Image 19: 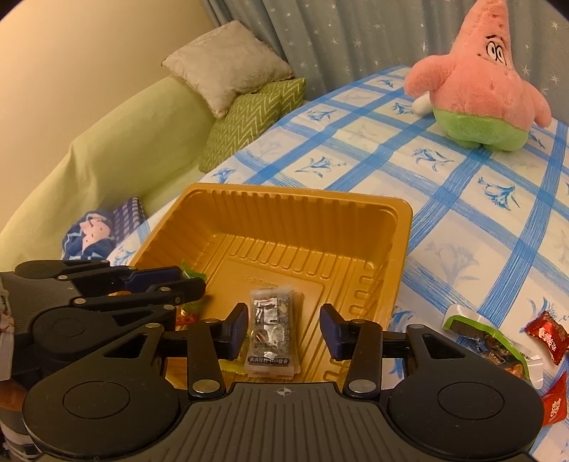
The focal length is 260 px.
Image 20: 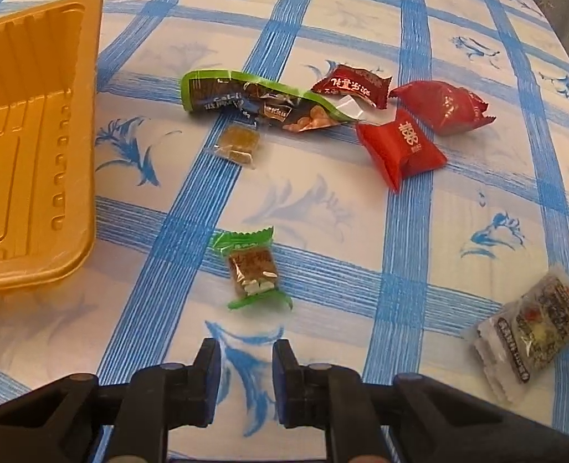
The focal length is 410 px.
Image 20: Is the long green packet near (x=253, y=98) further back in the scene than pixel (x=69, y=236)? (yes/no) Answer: Yes
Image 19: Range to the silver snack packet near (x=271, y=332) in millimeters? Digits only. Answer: 222
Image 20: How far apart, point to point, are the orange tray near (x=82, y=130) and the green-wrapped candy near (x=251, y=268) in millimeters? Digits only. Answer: 101
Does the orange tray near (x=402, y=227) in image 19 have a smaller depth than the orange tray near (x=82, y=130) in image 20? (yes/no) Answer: No
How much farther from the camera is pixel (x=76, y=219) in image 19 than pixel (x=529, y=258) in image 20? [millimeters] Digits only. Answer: 743
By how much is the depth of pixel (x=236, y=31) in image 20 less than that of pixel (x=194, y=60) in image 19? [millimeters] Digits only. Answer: 569
